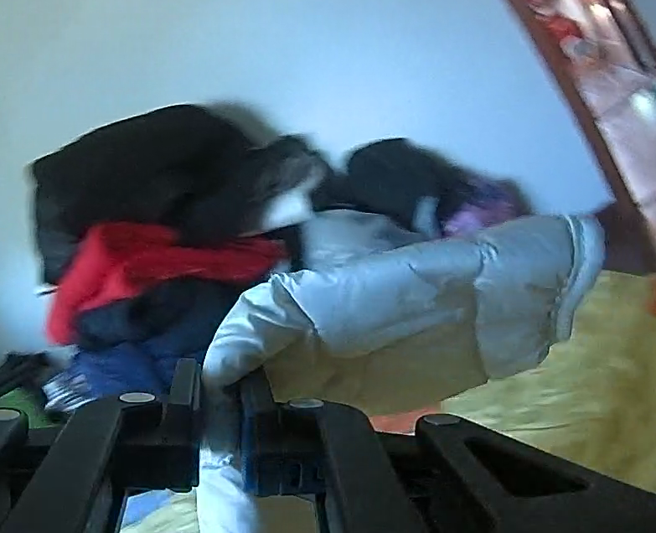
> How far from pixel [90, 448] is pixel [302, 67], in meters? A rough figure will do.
1.95
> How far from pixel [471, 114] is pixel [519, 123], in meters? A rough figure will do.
0.16
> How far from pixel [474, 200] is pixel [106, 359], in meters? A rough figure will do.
1.07
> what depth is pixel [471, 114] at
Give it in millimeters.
1874
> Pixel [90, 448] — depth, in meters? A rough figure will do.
0.08
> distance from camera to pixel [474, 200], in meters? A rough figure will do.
1.70
